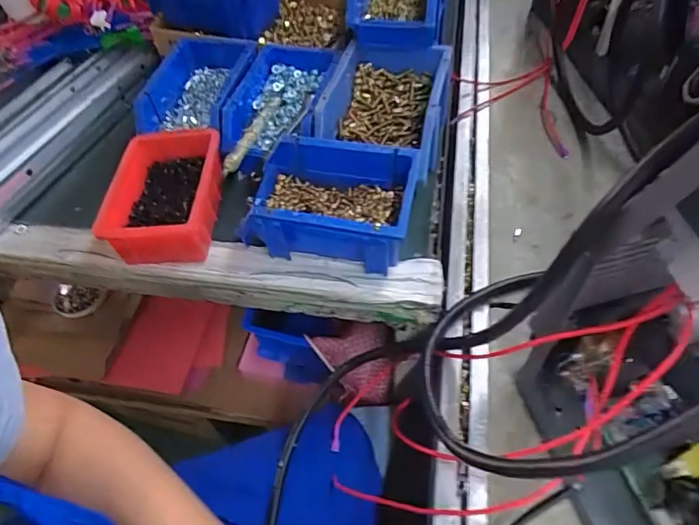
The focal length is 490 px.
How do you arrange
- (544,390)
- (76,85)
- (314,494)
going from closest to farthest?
(544,390), (314,494), (76,85)

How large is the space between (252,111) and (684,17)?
489mm

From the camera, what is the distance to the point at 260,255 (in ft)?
1.602

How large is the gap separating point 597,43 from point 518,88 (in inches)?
5.61

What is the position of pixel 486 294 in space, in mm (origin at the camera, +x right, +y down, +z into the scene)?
(131, 30, 469)

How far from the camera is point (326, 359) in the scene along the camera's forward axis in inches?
23.81

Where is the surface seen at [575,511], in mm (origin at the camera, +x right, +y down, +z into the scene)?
(164, 181, 356)

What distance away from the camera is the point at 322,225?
16.48 inches

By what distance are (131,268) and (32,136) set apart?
10.27 inches

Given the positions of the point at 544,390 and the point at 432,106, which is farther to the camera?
the point at 432,106

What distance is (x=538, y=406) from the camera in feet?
1.328

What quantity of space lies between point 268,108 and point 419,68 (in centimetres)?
18.2

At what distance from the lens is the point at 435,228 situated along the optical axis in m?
0.497

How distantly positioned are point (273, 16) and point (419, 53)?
0.239m

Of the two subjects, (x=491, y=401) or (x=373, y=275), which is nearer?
(x=491, y=401)

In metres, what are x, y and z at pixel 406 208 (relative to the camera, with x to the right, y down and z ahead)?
(0.048, -0.045, 0.405)

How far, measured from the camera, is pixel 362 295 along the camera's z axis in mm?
452

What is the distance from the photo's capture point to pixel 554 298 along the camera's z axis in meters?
0.312

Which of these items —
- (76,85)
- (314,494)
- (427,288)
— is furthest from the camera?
(76,85)

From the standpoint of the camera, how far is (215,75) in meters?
0.615

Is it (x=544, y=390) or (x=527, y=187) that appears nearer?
(x=544, y=390)

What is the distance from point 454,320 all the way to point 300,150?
222 millimetres

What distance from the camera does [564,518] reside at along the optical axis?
1.161ft
